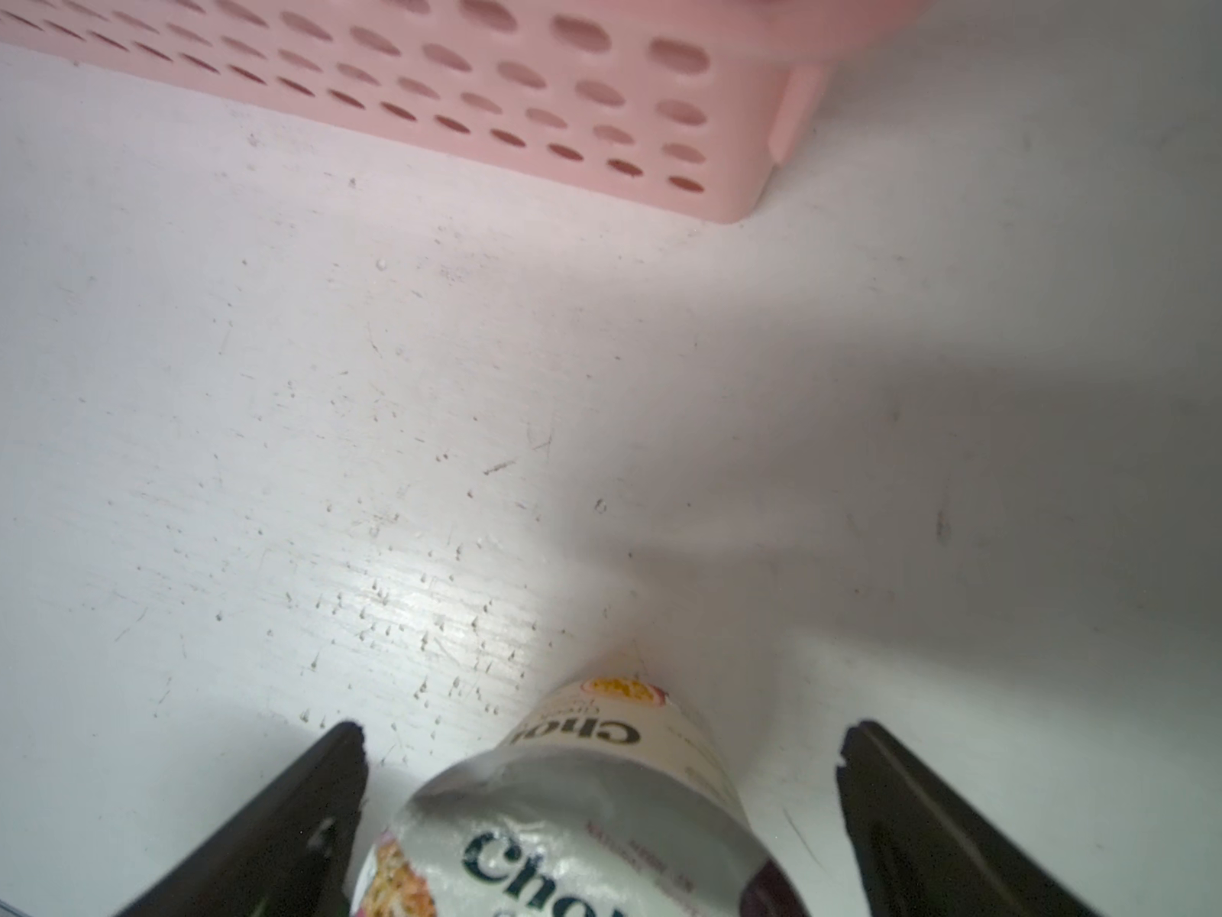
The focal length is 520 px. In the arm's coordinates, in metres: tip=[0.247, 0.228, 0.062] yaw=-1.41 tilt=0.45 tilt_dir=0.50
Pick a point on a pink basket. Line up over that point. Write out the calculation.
Pink basket: at (642, 100)
Where the gripper would land: (632, 634)
Offset right in the image ~ 0.006 m
Offset up in the image ~ 0.106 m
Image right, in the arm's axes = (cos(yaw), sin(yaw)) = (cos(-1.41), sin(-1.41)) = (0.160, -0.987)
Image up, in the arm's axes = (-sin(yaw), cos(yaw)) = (0.987, 0.160)
Move = offset right * image right + offset up * image up = 0.006 * (0.160, -0.987) + 0.106 * (0.987, 0.160) = (0.106, 0.011) m
Target = tip + move = (0.247, 0.228) + (0.106, 0.011) = (0.353, 0.239) m
Length of the move = sqrt(0.106**2 + 0.011**2) = 0.107 m
Already lined up (within 0.02 m)? 0.107 >= 0.02, so no
